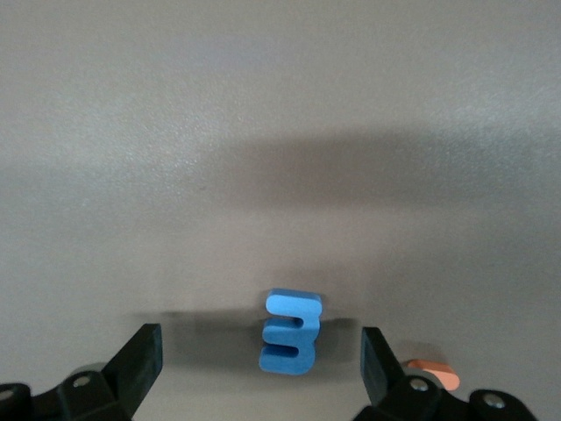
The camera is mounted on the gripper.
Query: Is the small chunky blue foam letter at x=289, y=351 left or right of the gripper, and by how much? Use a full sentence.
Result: Measured left/right from the fingertips, the small chunky blue foam letter at x=289, y=351 sits 13 mm right.
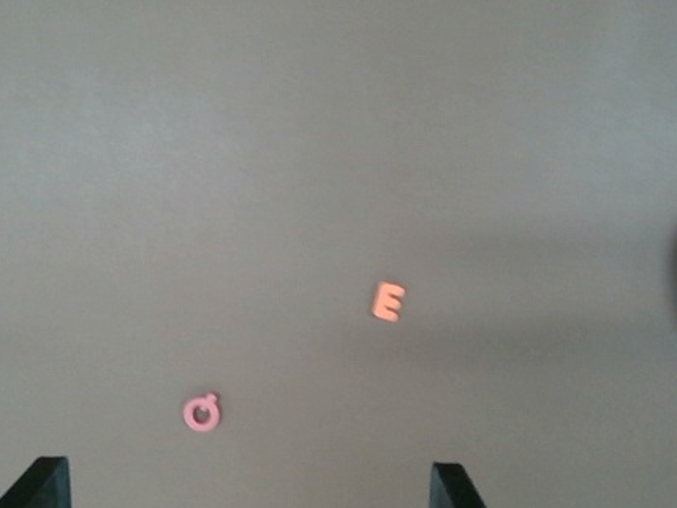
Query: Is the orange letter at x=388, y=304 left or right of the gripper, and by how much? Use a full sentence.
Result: Measured left/right from the fingertips, the orange letter at x=388, y=304 sits 96 mm right.
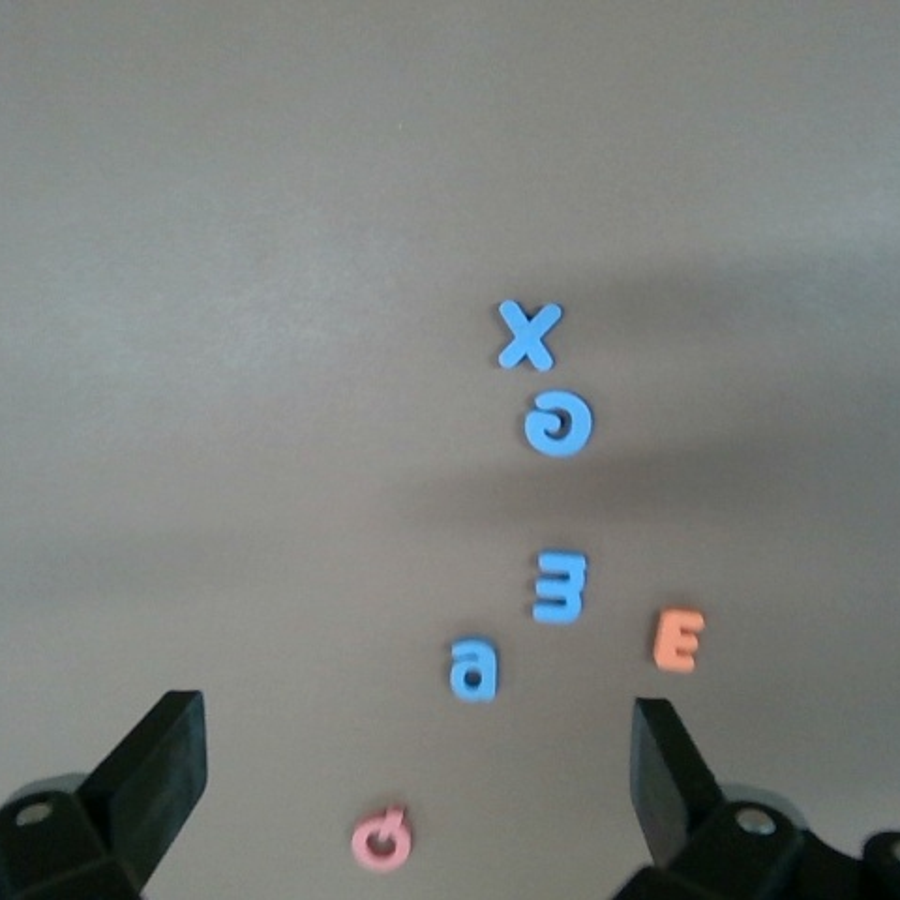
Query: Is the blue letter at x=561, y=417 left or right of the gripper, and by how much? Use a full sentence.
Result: Measured left/right from the fingertips, the blue letter at x=561, y=417 sits 59 mm right.
